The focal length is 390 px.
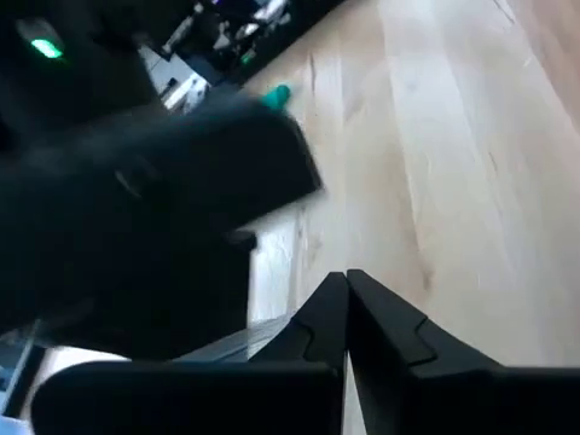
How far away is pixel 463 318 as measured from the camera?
0.579 feet

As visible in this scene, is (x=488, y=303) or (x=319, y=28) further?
(x=319, y=28)

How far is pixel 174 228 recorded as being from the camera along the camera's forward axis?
6.2 centimetres

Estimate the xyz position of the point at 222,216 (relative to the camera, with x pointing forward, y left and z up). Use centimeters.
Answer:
(6.4, 1.1, 0.0)

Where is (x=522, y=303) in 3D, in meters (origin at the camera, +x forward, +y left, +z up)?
(0.161, -0.100, -0.037)

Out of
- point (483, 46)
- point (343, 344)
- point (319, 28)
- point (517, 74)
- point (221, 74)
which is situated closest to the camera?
point (343, 344)

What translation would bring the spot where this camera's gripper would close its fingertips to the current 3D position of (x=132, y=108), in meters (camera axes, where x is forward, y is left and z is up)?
(0.016, 0.064, 0.054)

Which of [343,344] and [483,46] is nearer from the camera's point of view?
[343,344]

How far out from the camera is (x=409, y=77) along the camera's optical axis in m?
0.286

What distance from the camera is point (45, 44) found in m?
0.113

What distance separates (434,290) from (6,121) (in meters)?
0.183

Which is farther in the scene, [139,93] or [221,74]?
[221,74]

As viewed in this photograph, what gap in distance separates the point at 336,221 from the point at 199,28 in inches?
13.84

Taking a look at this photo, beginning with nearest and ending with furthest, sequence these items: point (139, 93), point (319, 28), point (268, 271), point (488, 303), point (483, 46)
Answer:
point (139, 93)
point (488, 303)
point (483, 46)
point (268, 271)
point (319, 28)

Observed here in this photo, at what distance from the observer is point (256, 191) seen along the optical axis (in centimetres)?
6.6

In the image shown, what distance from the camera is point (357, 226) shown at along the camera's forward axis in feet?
0.825

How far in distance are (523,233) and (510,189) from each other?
26 millimetres

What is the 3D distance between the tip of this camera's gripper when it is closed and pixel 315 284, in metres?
0.146

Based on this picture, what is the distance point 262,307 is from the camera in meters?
0.280

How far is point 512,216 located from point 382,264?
73 mm

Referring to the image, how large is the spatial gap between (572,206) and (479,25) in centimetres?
15.6

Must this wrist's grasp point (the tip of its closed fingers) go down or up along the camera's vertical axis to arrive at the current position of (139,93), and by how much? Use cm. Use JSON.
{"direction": "up", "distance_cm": 6.0}

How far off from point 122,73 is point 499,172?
0.178 m

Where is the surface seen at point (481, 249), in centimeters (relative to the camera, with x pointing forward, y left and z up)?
(18.5, -9.3, -1.6)

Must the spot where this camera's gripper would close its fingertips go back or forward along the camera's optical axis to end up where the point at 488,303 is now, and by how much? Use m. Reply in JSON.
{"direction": "forward", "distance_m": 0.062}

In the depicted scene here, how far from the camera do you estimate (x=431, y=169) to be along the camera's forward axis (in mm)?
229

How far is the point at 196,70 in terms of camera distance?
51.3 cm
